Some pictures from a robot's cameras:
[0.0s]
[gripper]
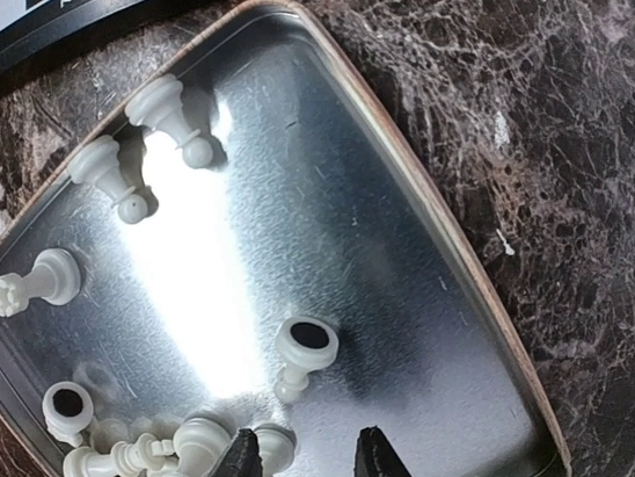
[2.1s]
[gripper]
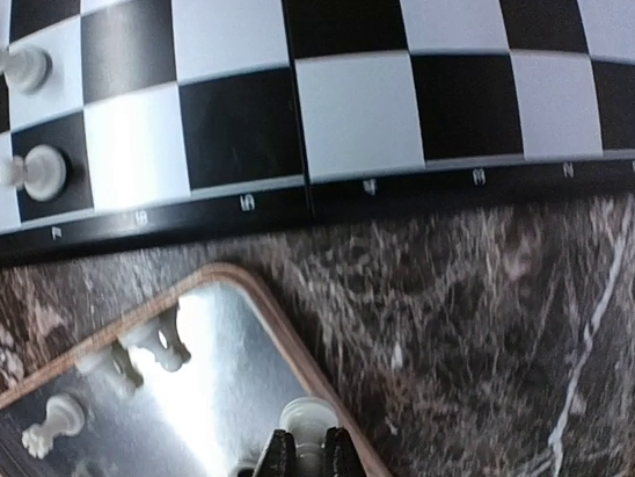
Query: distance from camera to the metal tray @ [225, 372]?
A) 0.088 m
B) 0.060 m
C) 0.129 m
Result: C
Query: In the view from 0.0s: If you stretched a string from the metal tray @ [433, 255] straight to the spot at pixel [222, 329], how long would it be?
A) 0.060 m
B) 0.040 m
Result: A
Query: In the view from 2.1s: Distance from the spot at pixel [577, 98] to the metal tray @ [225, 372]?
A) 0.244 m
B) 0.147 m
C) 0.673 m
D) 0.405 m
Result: B
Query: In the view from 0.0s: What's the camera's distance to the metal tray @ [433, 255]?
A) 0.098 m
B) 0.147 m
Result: A
